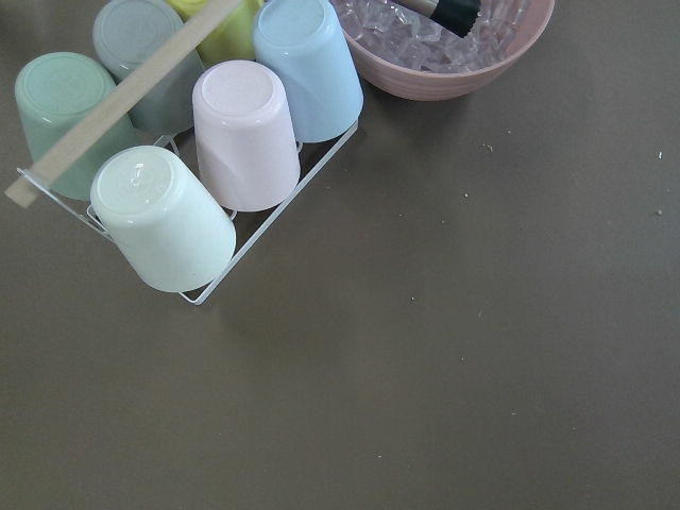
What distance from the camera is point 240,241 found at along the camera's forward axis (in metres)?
0.446

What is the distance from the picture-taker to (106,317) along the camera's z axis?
1.399 feet

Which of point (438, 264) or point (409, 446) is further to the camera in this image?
point (438, 264)

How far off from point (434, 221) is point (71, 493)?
0.378 metres

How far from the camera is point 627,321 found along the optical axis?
43.5 centimetres

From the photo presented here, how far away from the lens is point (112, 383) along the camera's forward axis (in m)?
0.413

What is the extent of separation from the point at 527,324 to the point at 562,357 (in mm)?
40

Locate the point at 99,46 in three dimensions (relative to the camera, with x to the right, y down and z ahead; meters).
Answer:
(-0.153, -0.134, 0.312)

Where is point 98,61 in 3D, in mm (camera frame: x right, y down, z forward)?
(-156, -127, 318)

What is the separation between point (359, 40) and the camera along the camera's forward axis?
16.65 inches

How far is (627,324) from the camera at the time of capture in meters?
0.434

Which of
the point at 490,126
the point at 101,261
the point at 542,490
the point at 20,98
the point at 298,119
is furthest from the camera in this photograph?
the point at 490,126

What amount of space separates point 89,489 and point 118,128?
11.16 inches

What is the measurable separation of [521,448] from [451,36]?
0.361m

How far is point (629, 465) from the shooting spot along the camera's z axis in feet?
1.329

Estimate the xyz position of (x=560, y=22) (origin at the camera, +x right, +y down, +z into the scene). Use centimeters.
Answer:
(22.8, -24.4, 51.0)

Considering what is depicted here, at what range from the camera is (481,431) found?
0.410 m

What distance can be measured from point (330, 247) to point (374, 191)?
0.067 m

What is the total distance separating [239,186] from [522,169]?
277 millimetres

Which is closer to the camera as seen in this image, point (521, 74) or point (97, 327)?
point (97, 327)

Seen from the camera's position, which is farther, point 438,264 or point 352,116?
point 438,264

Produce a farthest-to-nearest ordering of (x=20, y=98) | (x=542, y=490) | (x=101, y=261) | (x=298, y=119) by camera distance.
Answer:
1. (x=101, y=261)
2. (x=542, y=490)
3. (x=298, y=119)
4. (x=20, y=98)

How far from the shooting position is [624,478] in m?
0.403
